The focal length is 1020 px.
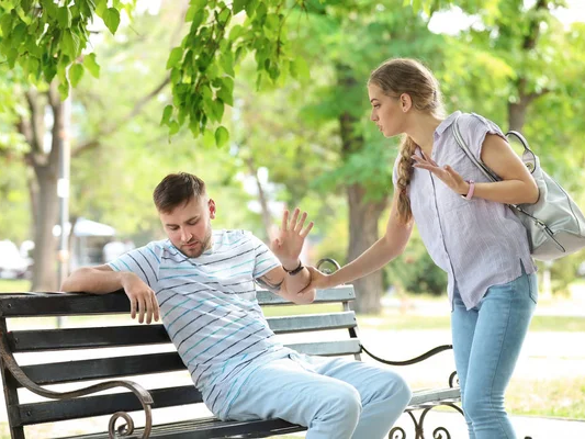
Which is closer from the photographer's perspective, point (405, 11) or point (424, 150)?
point (424, 150)

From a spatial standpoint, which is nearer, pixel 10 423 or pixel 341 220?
pixel 10 423

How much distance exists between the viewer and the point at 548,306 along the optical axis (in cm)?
2791

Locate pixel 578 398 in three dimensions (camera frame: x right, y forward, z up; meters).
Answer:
(2.59, 9.24, -1.63)

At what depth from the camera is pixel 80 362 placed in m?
4.68

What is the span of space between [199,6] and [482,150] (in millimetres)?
2796

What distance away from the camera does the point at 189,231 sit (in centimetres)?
462

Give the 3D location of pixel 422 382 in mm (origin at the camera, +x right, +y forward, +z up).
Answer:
(1315, 10362, -1655)

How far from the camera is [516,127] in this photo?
22.9 m

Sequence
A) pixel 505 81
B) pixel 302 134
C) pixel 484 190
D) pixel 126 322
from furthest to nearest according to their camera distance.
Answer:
pixel 302 134 → pixel 505 81 → pixel 126 322 → pixel 484 190

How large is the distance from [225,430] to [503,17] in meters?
18.9

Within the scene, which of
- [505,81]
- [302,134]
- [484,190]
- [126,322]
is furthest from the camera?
[302,134]

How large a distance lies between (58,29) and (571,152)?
2338 cm

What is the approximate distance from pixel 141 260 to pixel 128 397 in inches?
28.2

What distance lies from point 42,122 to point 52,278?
4471 mm

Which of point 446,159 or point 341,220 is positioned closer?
point 446,159

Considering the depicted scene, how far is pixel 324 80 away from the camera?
25653 millimetres

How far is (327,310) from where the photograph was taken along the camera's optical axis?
23075 mm

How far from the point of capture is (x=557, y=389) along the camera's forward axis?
393 inches

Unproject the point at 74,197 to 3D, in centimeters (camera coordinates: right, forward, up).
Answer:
(-872, 4078, 90)

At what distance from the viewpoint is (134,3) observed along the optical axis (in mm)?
6766

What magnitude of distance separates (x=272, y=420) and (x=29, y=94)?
2381 centimetres

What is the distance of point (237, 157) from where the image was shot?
36320 millimetres
